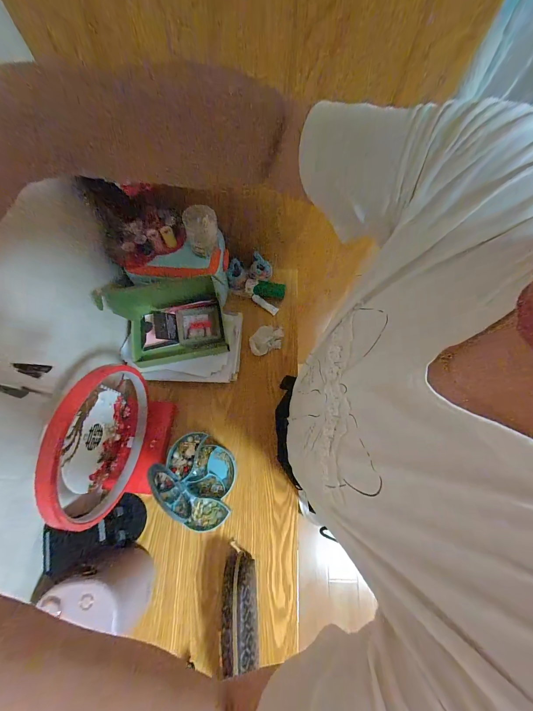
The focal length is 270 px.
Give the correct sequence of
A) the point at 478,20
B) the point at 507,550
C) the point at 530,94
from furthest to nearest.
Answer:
the point at 530,94, the point at 478,20, the point at 507,550

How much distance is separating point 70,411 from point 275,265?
0.557 m

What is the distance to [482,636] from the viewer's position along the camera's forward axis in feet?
0.444

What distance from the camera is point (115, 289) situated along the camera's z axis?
0.588 metres

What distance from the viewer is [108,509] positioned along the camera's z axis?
44.7cm

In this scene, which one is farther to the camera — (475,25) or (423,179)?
(475,25)

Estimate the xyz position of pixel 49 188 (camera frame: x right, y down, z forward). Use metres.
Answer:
(-0.358, -0.276, 0.439)

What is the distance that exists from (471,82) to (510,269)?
41.4 centimetres

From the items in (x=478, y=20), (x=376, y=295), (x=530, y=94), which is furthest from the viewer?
(x=530, y=94)

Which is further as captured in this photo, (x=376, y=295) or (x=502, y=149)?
(x=376, y=295)

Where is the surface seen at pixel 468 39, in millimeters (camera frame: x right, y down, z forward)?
(252, -396, 333)

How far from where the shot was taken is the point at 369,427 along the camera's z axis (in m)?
0.244

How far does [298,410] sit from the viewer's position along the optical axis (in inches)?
16.90

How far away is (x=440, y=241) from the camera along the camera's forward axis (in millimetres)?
213

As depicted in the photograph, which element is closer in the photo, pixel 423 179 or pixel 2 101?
pixel 423 179

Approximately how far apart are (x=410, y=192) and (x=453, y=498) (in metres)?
0.228

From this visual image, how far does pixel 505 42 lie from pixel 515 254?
1.382 feet

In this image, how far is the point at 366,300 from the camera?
28.5cm

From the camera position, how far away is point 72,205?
1.536 feet

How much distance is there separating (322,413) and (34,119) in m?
0.546

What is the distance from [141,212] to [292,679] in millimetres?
650

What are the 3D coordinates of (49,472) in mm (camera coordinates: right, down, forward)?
(-276, 148, 339)

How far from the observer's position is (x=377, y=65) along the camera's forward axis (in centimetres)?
29.2
